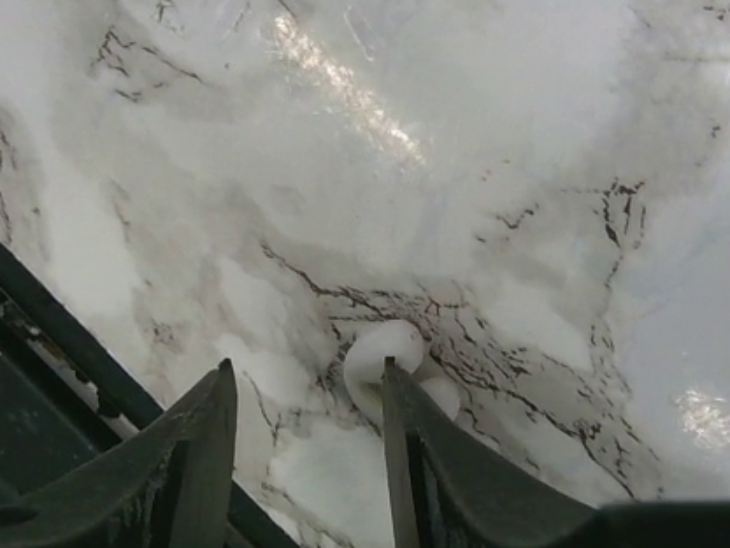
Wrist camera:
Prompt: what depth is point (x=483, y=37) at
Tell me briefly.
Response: Estimated at 13.6 centimeters.

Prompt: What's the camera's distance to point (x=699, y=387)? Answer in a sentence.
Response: The camera is 14.2 centimeters from point (x=699, y=387).

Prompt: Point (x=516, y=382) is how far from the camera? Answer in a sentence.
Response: It's about 15.5 centimeters away.

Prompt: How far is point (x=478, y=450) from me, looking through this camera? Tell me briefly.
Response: Looks like 9.8 centimeters.

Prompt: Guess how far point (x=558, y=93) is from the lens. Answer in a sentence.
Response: Its depth is about 13.5 centimeters.

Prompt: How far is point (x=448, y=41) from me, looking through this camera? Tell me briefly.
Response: Somewhere near 13.9 centimeters.

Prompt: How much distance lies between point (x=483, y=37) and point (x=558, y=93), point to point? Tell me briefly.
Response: Approximately 1.8 centimeters.

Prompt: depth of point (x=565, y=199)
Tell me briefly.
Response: Close to 14.0 centimeters.

